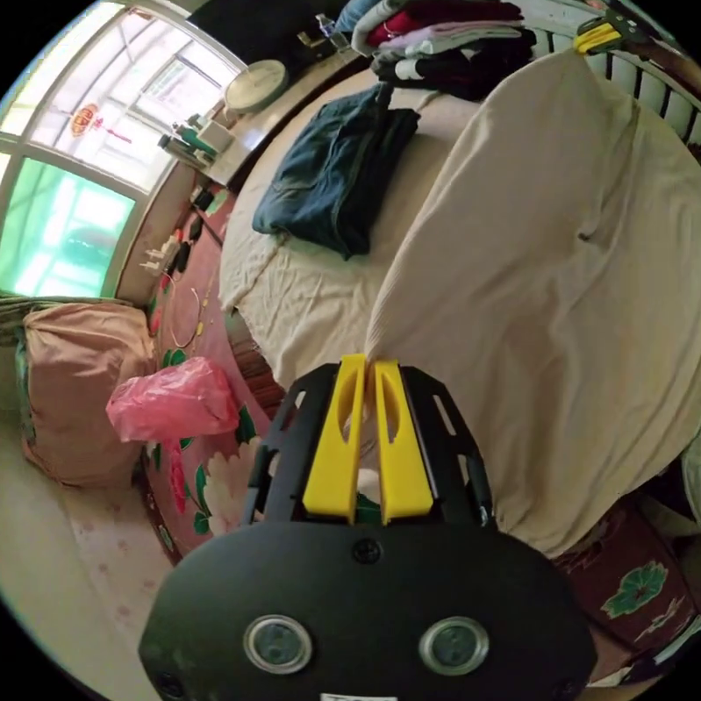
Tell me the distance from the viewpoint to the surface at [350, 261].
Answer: 13.7 in
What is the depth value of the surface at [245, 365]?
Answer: 17.2 in
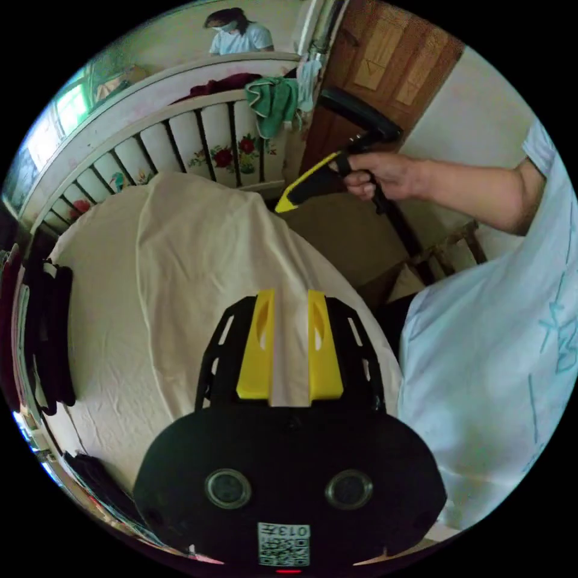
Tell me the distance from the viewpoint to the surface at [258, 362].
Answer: 2.8 in
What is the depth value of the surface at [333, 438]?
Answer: 1.6 in
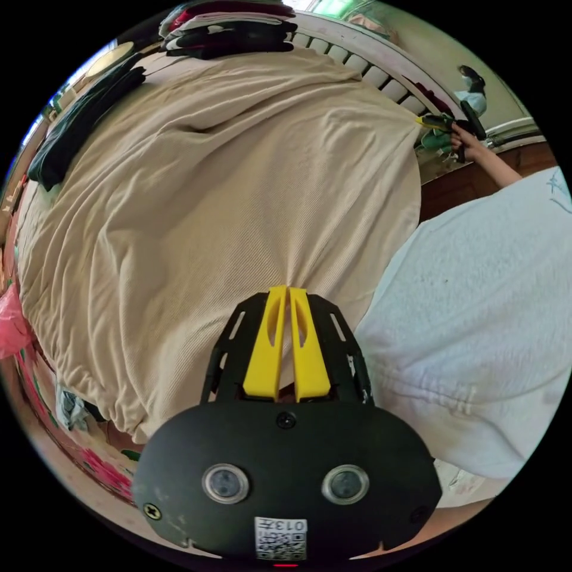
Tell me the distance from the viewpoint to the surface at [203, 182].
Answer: 4.9 in
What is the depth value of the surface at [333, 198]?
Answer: 6.4 in
